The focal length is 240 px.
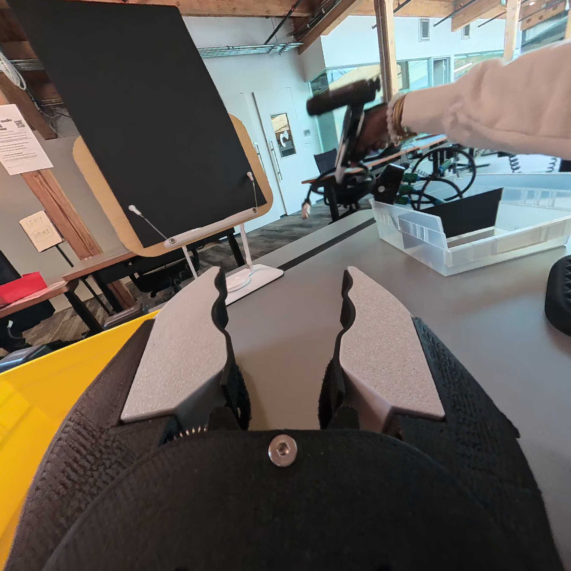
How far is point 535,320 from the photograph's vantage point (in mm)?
263

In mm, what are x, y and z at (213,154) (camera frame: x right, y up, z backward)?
(-156, 283, -517)

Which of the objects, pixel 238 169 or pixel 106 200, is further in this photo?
pixel 238 169

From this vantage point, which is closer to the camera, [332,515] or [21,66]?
[332,515]

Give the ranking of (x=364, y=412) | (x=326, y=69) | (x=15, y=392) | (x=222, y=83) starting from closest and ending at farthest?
(x=364, y=412), (x=15, y=392), (x=222, y=83), (x=326, y=69)

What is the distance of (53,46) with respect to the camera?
0.405m

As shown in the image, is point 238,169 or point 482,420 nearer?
point 482,420

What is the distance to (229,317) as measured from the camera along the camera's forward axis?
46.8 centimetres

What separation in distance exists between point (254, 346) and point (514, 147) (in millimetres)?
435

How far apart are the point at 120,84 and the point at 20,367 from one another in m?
0.500

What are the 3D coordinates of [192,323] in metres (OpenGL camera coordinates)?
(-0.034, -0.014, -0.087)

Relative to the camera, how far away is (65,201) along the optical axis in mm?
2056

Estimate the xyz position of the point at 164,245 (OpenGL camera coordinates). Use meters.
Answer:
(-0.233, 0.078, -0.462)

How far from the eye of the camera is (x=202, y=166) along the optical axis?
1.661ft

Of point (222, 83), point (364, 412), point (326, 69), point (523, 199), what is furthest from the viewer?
point (326, 69)

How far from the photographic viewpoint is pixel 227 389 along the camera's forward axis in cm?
7.1

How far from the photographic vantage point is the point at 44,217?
6.967 ft

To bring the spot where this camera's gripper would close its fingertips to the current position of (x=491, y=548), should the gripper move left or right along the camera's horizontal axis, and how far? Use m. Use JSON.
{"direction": "right", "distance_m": 0.033}

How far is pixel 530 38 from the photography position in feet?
15.997

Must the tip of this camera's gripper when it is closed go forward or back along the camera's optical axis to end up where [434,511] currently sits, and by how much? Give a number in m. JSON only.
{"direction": "back", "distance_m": 0.102}

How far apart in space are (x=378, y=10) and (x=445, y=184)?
4933 mm

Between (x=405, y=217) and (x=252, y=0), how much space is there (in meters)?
5.367

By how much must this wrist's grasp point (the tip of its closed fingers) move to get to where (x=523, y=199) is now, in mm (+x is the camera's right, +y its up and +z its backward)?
(426, 143, -283)

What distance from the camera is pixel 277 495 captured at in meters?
0.043

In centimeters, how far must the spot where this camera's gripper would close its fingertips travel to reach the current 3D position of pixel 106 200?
45.2

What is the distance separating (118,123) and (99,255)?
183.1 centimetres

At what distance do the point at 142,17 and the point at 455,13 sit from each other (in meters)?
7.844
